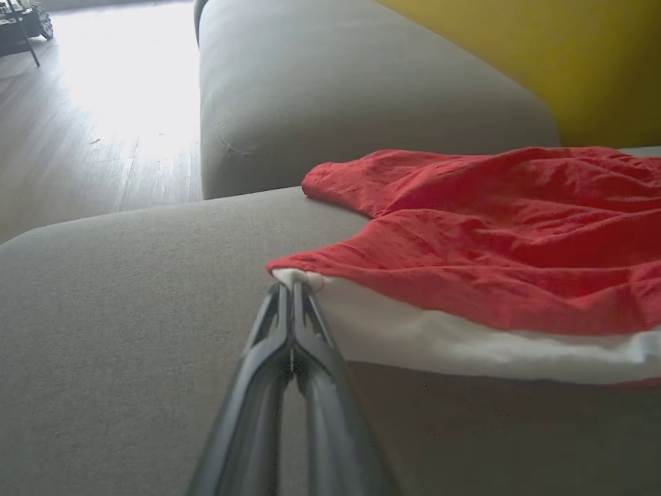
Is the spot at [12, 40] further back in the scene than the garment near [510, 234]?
yes
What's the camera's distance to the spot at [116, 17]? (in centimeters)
~191.2cm
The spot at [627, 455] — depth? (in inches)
~7.4in
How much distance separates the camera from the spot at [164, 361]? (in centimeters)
~20.3cm
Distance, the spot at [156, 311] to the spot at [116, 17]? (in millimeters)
~2597mm
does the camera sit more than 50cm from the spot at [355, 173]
no
